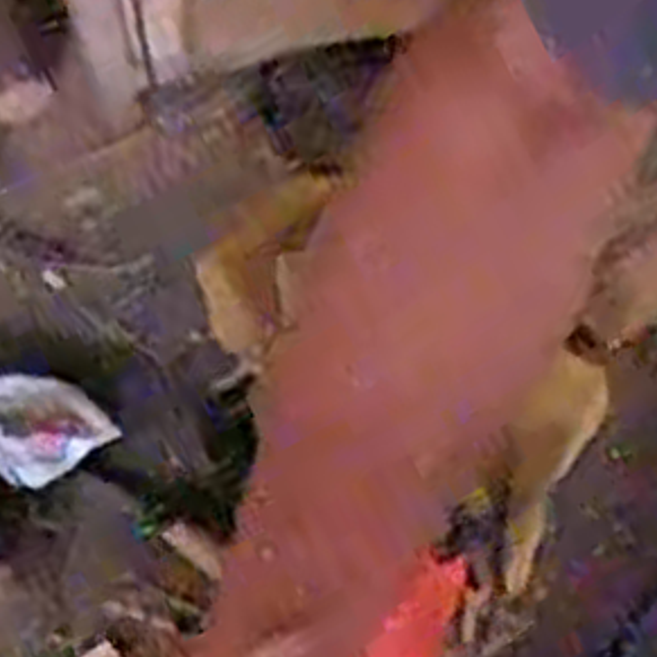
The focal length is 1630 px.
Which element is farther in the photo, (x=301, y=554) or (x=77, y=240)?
(x=77, y=240)

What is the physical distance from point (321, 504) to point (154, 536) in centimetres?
14.6

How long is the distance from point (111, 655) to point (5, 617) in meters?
0.092

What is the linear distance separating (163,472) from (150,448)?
23 millimetres

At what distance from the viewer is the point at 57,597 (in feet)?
4.286

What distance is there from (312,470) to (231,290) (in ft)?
0.521

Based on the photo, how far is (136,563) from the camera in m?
1.316

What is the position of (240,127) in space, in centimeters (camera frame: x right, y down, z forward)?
(-7.7, -17.4, 144.1)

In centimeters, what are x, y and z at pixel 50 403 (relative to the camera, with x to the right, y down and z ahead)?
(-23.0, 6.2, 134.7)

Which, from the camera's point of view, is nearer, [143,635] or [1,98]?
[143,635]

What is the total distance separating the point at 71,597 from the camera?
1306mm

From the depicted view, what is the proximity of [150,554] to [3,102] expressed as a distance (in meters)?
0.435

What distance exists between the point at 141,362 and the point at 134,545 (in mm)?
156

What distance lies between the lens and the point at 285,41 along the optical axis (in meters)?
1.393

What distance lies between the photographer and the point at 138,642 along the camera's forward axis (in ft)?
4.277

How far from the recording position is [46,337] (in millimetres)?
1383

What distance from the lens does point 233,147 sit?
1.447 meters

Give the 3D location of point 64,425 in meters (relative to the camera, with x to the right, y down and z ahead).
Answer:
(-0.217, 0.080, 1.334)

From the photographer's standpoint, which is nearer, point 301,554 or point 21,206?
point 301,554

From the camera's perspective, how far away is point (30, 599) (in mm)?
1302

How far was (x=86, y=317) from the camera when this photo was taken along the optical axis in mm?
1382
